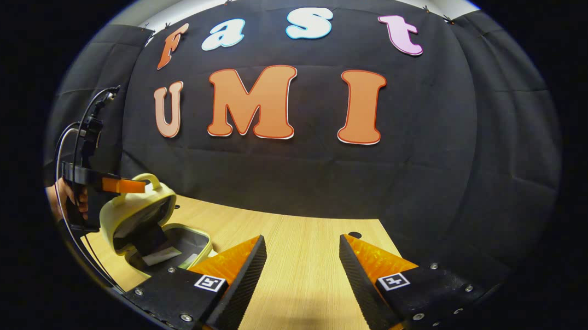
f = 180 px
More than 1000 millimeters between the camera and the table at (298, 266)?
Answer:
No
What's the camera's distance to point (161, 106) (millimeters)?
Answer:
About 647 millimeters
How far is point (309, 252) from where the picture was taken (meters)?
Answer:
About 0.488 meters
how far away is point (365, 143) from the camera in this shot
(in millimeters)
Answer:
About 556 millimeters
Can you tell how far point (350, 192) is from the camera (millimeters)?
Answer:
About 629 millimeters
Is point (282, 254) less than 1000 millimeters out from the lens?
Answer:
Yes
